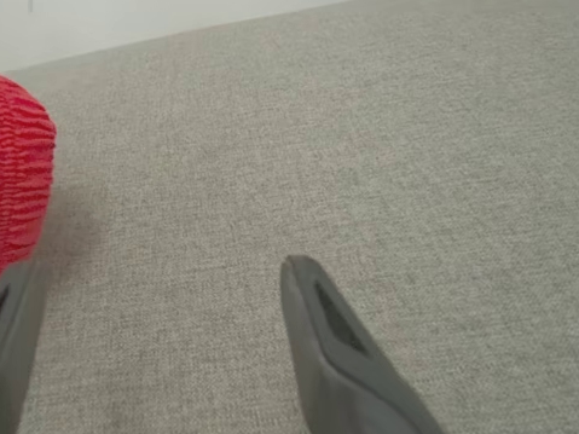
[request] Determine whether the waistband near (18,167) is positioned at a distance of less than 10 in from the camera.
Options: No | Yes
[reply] Yes
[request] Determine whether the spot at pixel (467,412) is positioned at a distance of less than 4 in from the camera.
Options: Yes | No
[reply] No
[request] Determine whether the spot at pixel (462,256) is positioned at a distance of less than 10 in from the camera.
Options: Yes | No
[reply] Yes
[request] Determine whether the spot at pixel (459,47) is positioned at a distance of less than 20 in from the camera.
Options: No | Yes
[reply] Yes
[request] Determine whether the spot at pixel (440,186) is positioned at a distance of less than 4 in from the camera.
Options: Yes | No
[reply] No
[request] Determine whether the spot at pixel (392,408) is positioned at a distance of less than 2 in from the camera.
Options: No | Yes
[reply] No
